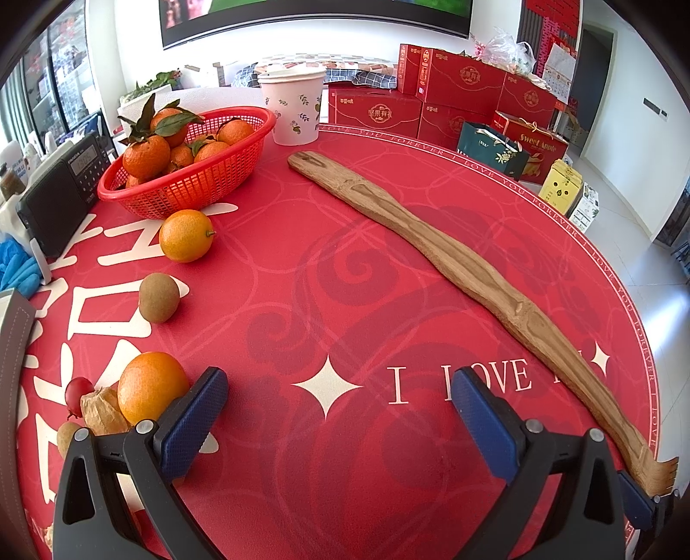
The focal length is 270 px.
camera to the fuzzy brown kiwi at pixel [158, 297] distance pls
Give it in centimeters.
That's 12 centimeters.
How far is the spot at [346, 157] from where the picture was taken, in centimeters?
It's 23 centimeters away.
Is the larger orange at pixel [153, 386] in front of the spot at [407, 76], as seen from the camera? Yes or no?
yes
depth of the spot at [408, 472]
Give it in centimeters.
About 9 centimeters from the camera.
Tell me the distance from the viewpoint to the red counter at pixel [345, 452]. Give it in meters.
0.10 meters, roughly.
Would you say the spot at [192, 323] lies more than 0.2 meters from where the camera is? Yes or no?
no
